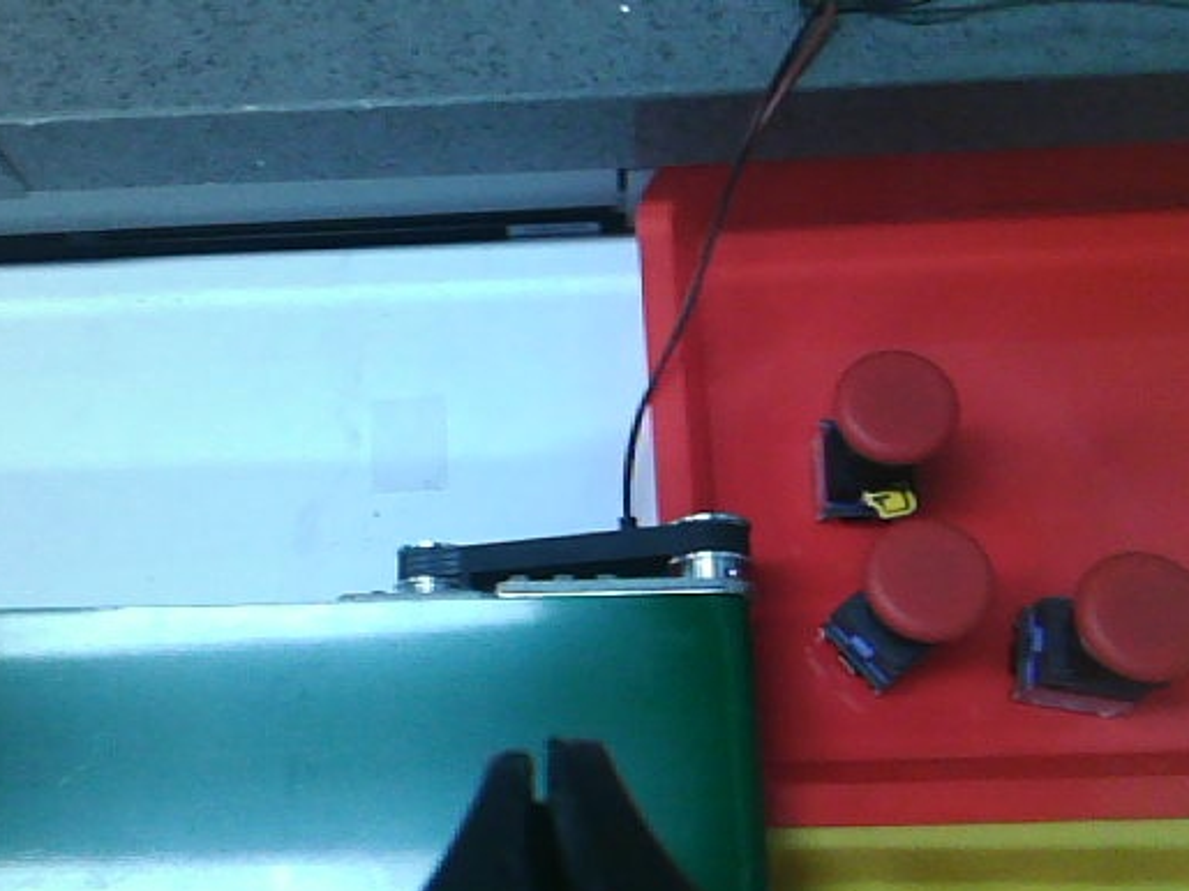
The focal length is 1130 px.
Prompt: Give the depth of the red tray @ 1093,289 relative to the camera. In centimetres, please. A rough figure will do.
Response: 44 centimetres.

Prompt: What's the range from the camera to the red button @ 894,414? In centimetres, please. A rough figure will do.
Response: Its depth is about 35 centimetres.

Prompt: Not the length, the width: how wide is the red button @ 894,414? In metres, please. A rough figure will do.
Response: Something like 0.04 metres.

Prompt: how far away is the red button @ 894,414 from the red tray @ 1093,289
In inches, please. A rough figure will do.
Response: Approximately 6 inches.

